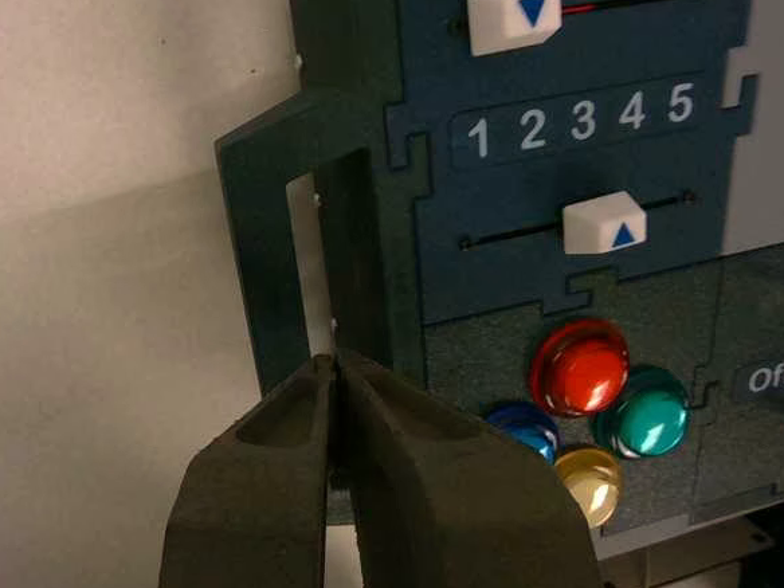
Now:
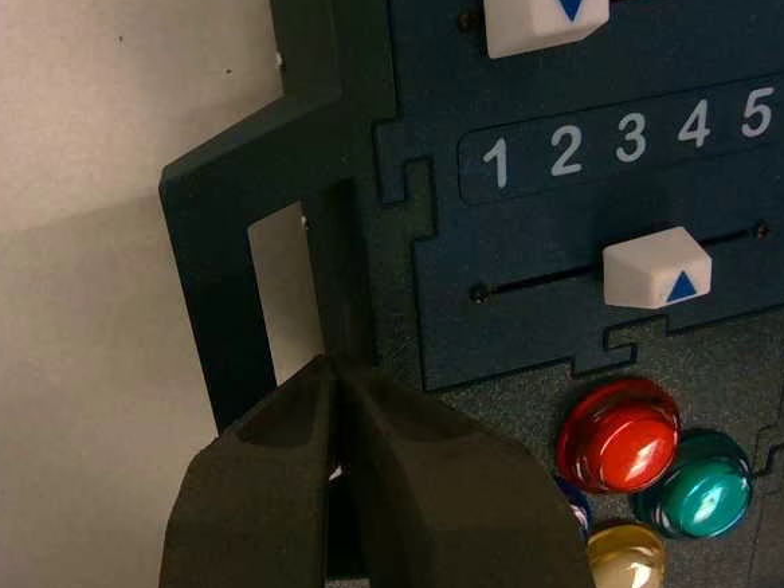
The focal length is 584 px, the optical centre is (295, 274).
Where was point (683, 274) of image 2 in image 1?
[624, 224]
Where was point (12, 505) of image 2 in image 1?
[51, 455]
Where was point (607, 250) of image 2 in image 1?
[566, 208]
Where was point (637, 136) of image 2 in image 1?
[587, 119]
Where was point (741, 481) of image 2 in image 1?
[681, 411]
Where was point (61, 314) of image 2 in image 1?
[102, 281]
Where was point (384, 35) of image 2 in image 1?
[393, 37]
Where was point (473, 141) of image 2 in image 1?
[460, 120]
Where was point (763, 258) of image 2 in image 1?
[691, 221]
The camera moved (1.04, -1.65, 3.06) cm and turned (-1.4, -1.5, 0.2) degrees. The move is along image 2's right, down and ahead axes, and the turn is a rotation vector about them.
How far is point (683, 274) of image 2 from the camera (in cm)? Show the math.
Match in image 1: (624, 224)
Lens distortion: small
With the camera's turn undone = (624, 224) rotated by (1.4, 1.5, -0.2) degrees = (645, 208)
Shift in y = 208 - 274 = -66 px
Pixels from centre = 208 - 274 = -66 px
Depth = (focal length * move down - pixels from centre * move ahead) / shift = (584 * (-1.65) - (-66) * 3.06) / (-66) = (-963.6 - (-201.96)) / (-66) = -761.64 / (-66) = 11.5 cm
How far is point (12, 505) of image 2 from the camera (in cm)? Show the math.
Match in image 1: (51, 455)
Lens distortion: small
With the camera's turn undone = (51, 455) rotated by (1.4, 1.5, -0.2) degrees = (71, 438)
Shift in y = 438 - 505 = -67 px
Pixels from centre = 438 - 274 = 164 px
Depth = (focal length * move down - pixels from centre * move ahead) / shift = (584 * (-1.65) - 164 * 3.06) / (-67) = (-963.6 - 501.84) / (-67) = -1465.44 / (-67) = 21.9 cm
